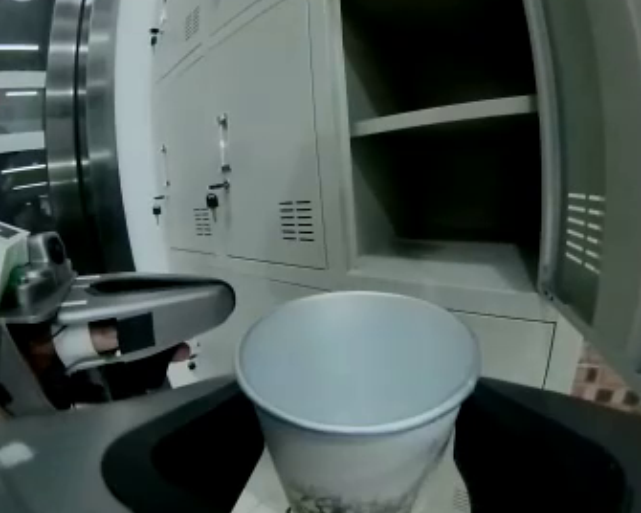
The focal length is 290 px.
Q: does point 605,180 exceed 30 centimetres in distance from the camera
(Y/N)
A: N
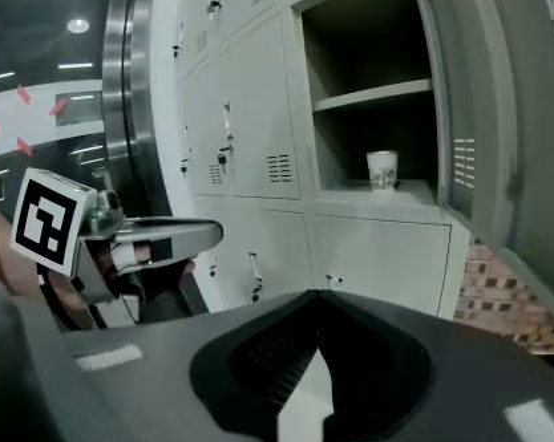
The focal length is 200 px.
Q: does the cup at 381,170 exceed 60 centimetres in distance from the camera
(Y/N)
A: N
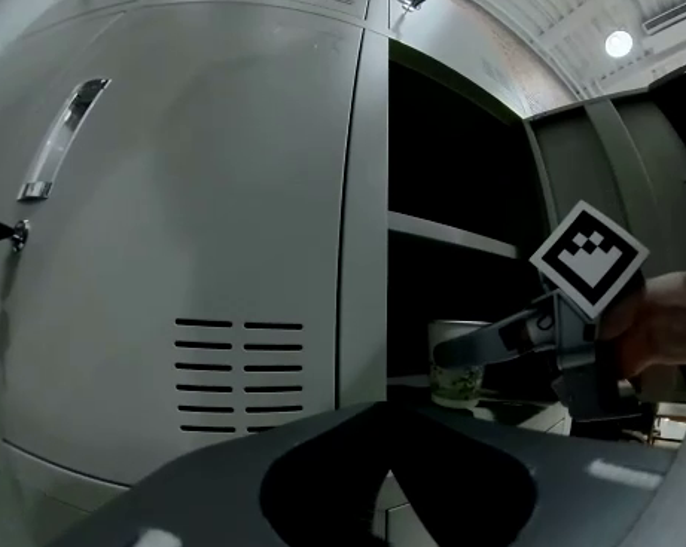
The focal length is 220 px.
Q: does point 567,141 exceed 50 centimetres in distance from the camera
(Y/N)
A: N
